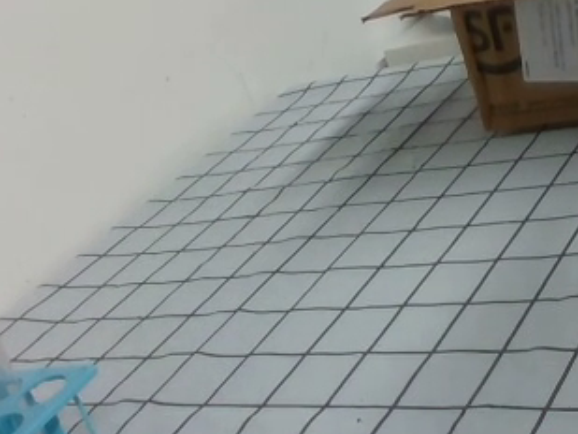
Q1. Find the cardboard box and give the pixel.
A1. 545,83

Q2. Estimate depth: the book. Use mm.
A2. I can't tell, because I don't see any book.

